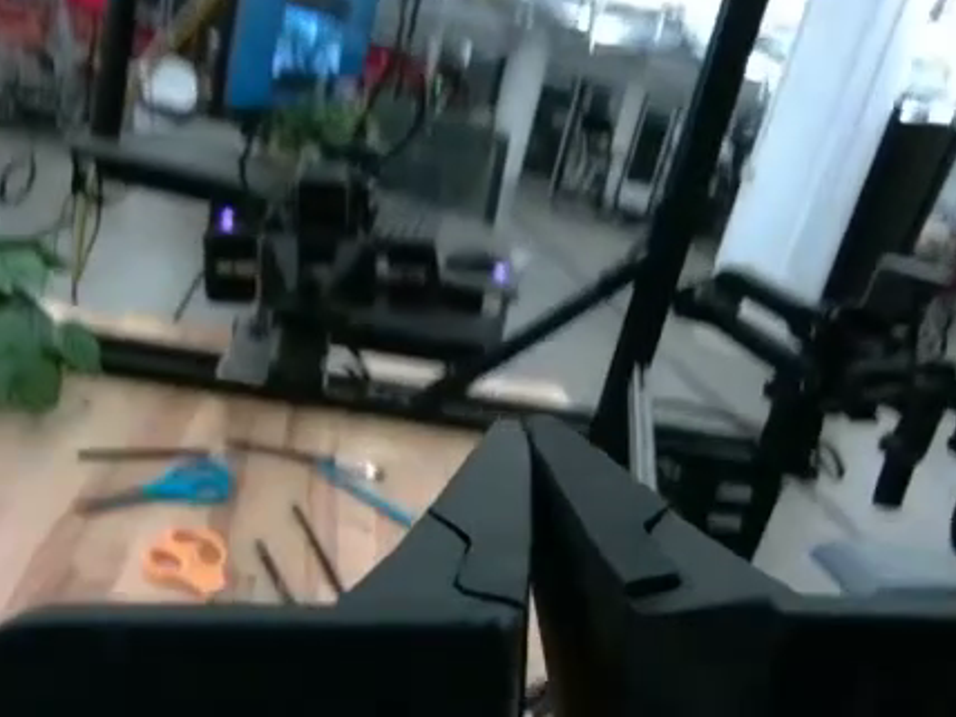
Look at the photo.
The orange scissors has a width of 5.5cm.
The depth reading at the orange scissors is 50.0cm.
